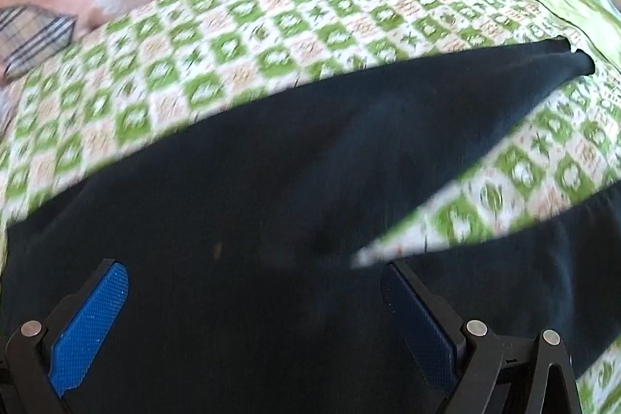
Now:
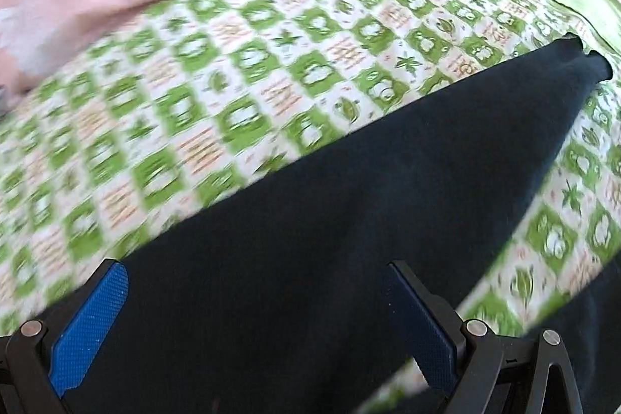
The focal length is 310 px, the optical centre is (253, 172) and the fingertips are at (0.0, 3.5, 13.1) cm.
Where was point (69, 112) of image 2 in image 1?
[134, 42]
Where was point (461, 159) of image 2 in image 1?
[442, 100]
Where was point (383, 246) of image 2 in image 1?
[372, 145]
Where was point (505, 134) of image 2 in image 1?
[480, 89]
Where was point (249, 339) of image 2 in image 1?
[256, 191]
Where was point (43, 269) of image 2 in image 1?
[89, 151]
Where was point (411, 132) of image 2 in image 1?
[402, 77]
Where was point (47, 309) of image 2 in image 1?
[85, 179]
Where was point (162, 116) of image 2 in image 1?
[213, 50]
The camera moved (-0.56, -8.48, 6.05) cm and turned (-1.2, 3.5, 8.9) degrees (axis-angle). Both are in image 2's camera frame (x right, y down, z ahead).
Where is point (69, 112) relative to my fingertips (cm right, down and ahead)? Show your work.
In image 1: (134, 42)
Lens distortion: too large to triangulate
Depth ~ 28.1 cm
Right of the camera ~ -19.5 cm
Down from the camera ~ -6.3 cm
From the fingertips = (right, down, depth) - fingertips = (-19.5, -6.3, 28.1) - (0.0, 3.5, 13.1) = (-19.5, -9.8, 15.0) cm
If I closed now, would that point be between the fingertips? no
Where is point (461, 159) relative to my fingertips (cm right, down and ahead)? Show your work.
In image 1: (442, 100)
Lens distortion: too large to triangulate
Depth ~ 18.5 cm
Right of the camera ~ 14.9 cm
Down from the camera ~ -1.0 cm
From the fingertips = (right, down, depth) - fingertips = (14.9, -1.0, 18.5) - (0.0, 3.5, 13.1) = (14.9, -4.5, 5.4) cm
If I closed now, would that point be between the fingertips? no
